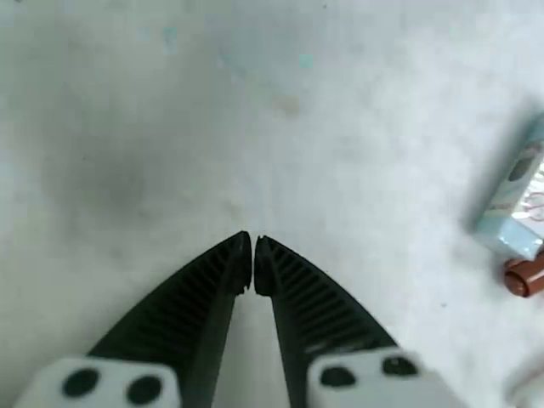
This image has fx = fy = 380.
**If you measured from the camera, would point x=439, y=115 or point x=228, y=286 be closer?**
Point x=228, y=286.

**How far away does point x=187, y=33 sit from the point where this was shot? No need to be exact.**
15 cm.

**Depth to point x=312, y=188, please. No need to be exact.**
15 cm.

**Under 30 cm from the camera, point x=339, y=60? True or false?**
True.

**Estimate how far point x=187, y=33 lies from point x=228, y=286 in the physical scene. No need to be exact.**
10 cm.

